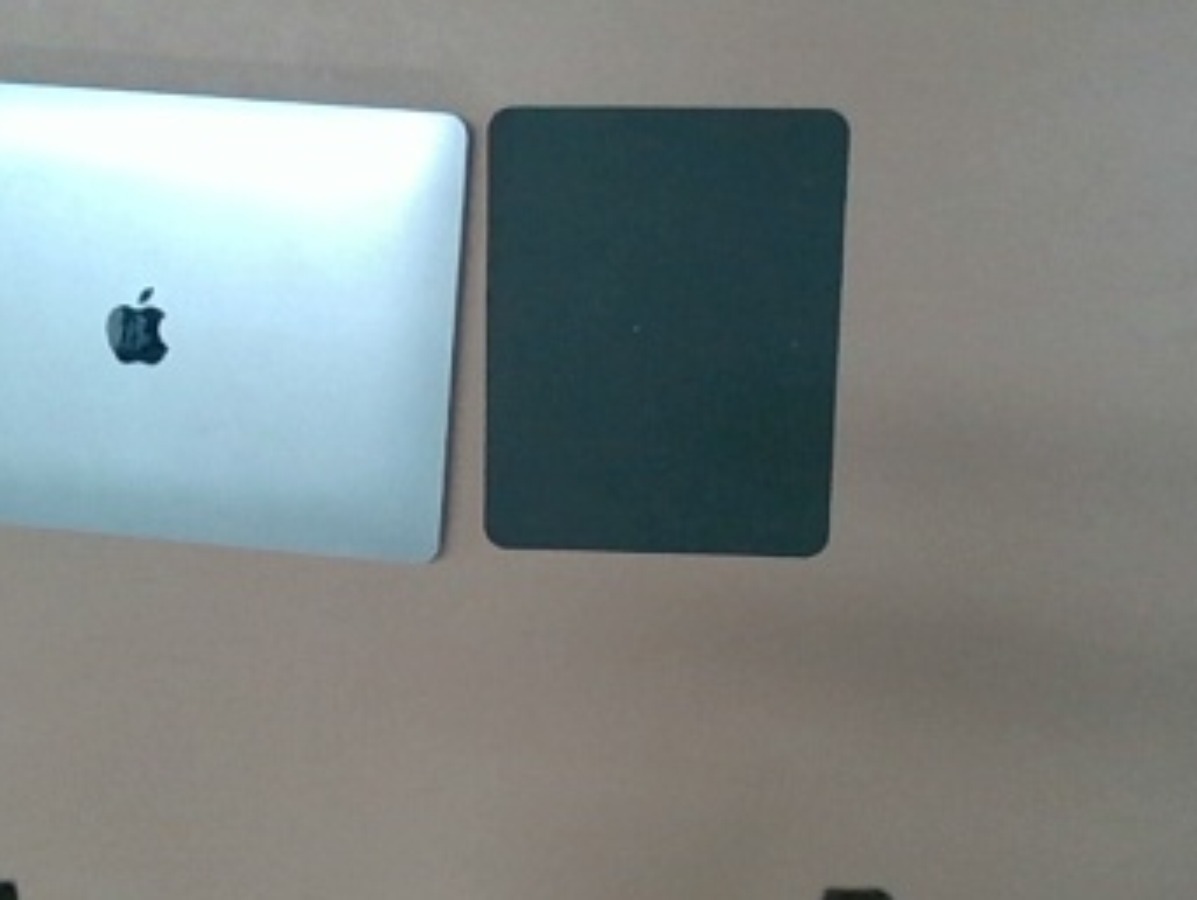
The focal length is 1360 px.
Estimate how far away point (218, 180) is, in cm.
63.0
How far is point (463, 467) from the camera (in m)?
0.654
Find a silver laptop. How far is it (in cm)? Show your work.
Pixel: (131, 309)
Opposite edges: (121, 530), (150, 97)
Size in the image = √((150 − 121)² + (530 − 97)²) = 434 px
Actual size ≈ 20.8 cm
Distance = focal length × actual size ÷ size in the image = 1360 × 20.8 ÷ 434 = 65.2 cm
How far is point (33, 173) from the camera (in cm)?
63.7
